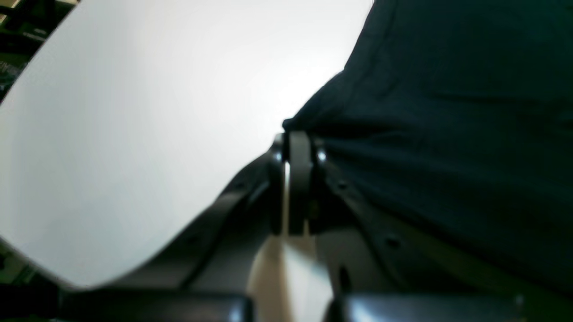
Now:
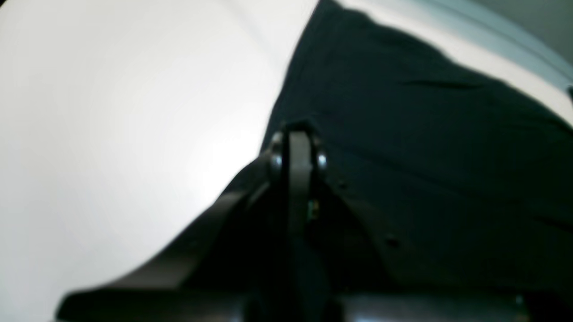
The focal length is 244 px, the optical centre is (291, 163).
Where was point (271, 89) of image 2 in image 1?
out of view
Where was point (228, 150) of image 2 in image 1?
out of view
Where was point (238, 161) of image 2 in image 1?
out of view
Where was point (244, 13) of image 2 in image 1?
out of view
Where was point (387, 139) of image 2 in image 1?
out of view
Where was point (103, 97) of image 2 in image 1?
out of view
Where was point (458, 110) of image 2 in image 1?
out of view
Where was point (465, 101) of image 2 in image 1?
out of view
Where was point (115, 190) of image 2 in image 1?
out of view
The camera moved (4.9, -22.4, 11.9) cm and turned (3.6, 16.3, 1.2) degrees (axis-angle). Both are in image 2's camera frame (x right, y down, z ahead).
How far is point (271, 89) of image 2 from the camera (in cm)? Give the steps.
Same point in image 1: out of view, so can't triangulate
Estimated depth ≈ 24.0 cm
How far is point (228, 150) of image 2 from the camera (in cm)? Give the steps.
Same point in image 1: out of view, so can't triangulate
Estimated depth ≈ 20.1 cm
